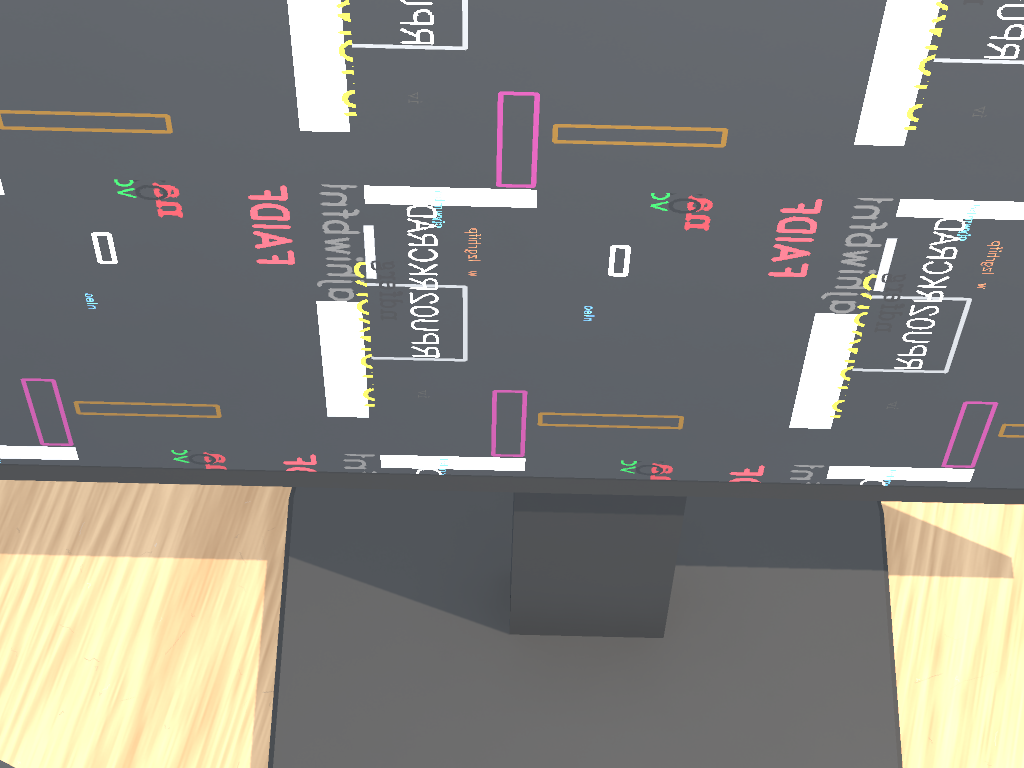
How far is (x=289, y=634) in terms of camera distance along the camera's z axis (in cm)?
83.7

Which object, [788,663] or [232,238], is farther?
[788,663]

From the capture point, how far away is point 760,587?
0.850 metres

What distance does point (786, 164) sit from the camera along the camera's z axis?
1.920 feet

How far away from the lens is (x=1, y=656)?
842 millimetres

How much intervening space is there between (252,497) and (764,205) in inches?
13.11

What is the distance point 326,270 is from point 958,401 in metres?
0.189

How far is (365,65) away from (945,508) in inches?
15.70

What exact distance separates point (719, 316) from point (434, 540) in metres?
0.243

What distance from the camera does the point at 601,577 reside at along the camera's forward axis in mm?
800

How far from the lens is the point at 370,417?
693 mm

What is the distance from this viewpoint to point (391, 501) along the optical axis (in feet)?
2.842

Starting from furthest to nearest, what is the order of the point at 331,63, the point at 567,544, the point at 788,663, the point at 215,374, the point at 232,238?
the point at 788,663 → the point at 567,544 → the point at 215,374 → the point at 232,238 → the point at 331,63

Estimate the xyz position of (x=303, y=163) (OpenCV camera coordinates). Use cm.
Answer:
(-5.2, -5.5, 58.8)

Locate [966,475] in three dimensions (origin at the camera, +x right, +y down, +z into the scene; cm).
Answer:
(13.8, 2.8, 71.6)

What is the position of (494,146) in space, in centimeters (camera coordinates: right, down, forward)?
(-0.4, -5.9, 58.1)

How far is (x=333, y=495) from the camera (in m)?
0.867

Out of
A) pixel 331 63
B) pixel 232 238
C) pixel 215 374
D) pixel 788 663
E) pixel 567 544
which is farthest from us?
pixel 788 663

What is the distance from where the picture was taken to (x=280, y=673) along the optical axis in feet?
2.720

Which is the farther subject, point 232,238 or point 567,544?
point 567,544

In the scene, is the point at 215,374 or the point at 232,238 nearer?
the point at 232,238

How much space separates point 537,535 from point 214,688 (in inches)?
5.61

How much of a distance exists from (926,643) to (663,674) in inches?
3.88
